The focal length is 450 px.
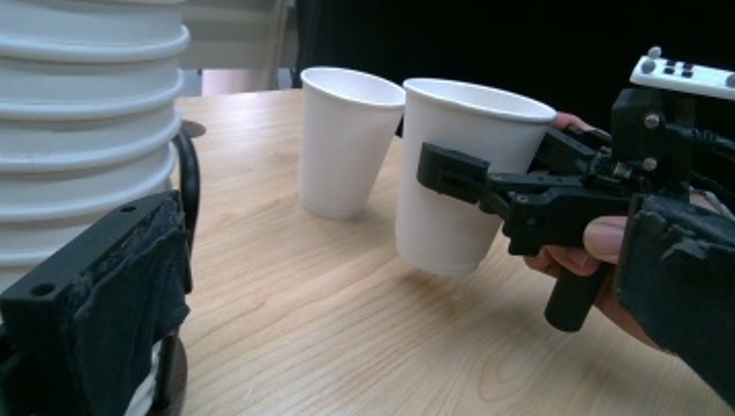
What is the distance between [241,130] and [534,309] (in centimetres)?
35.5

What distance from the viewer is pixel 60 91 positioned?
0.327 feet

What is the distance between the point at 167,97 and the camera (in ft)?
0.417

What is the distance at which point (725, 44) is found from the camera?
92.0 cm

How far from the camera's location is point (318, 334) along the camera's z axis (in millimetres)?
268

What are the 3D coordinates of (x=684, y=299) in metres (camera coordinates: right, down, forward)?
(0.053, 0.015, 0.076)

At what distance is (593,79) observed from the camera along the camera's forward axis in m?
1.066

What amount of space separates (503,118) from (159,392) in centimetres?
21.4

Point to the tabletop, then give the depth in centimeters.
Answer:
[353, 349], 26.5 centimeters

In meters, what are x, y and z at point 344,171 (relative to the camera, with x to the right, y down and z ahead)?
(-0.018, -0.029, 0.359)

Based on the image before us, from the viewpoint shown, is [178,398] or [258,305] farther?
[258,305]

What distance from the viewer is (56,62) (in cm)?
9.6

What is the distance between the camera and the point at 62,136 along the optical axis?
0.105 metres

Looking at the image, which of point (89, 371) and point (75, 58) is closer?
point (89, 371)

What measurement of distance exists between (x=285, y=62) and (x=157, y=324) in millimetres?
2018

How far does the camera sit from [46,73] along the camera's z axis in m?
0.096

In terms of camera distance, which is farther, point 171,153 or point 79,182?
point 171,153

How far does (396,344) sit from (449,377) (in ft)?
0.120
